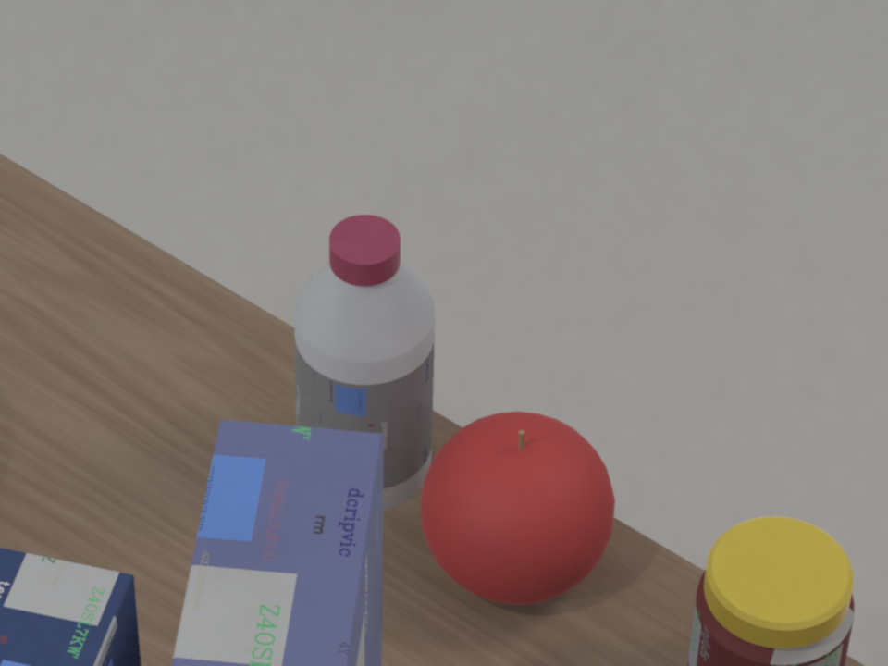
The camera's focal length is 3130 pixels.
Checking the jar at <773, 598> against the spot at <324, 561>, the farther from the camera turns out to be the jar at <773, 598>.
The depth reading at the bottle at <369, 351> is 1324 mm.
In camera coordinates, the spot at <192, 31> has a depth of 2849 mm.
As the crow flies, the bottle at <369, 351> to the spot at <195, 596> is 321 mm.
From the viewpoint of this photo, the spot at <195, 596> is 1016 mm away.
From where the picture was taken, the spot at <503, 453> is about 1319 mm away.
